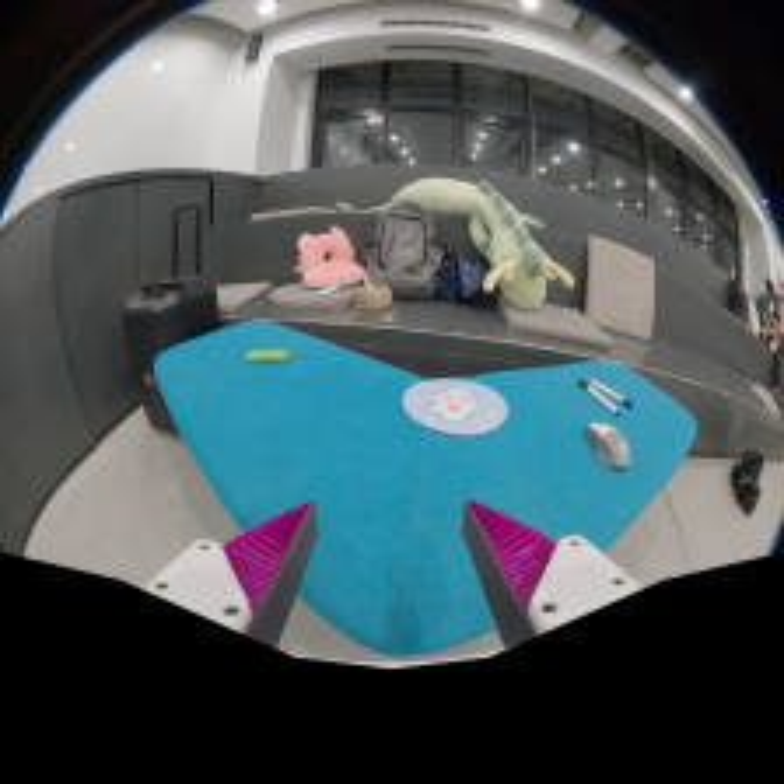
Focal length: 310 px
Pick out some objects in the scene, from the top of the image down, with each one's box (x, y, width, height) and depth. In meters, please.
1. green dragon plush toy: [336, 178, 238, 130], 1.040 m
2. black suitcase: [126, 203, 94, 231], 0.729 m
3. gray backpack: [364, 203, 80, 98], 1.240 m
4. pink plush pillow: [294, 228, 70, 59], 1.390 m
5. gray cushion: [584, 234, 70, 106], 1.150 m
6. dark blue bag: [434, 248, 60, 56], 1.248 m
7. gray cushion: [217, 280, 56, 35], 1.252 m
8. gray cushion: [270, 284, 87, 28], 1.196 m
9. gray cushion: [497, 298, 115, 52], 1.095 m
10. round mouse pad: [402, 378, 106, 60], 0.566 m
11. computer mouse: [588, 424, 42, 45], 0.424 m

